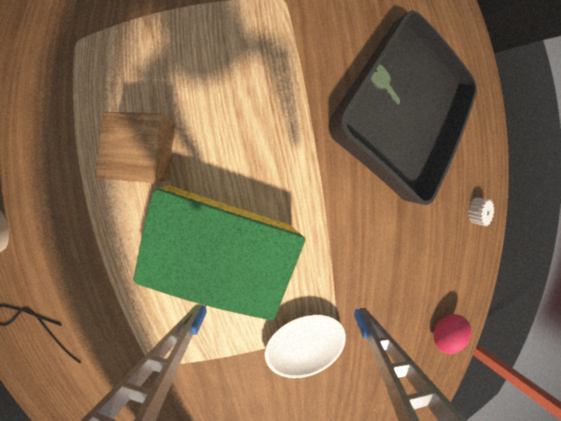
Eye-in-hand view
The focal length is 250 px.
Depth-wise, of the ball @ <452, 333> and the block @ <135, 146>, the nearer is the block.
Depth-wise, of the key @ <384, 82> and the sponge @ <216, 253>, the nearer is the sponge.
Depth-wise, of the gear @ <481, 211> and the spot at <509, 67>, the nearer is the gear @ <481, 211>.
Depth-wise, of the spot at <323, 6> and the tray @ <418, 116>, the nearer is the spot at <323, 6>.
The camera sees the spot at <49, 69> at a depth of 14 centimetres.
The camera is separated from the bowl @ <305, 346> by 23 centimetres.
